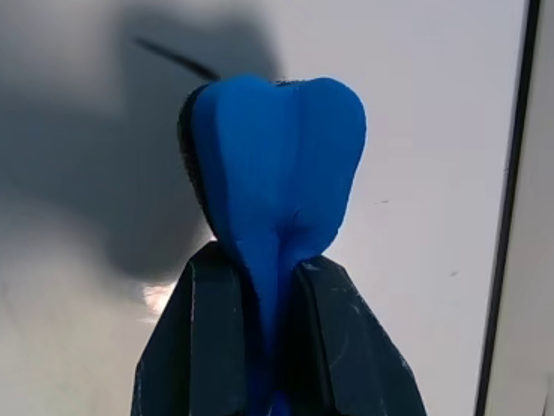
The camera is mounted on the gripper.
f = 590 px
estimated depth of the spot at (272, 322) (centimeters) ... 10.9
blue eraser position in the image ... (280, 162)
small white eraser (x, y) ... no small white eraser in this image
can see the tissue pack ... no
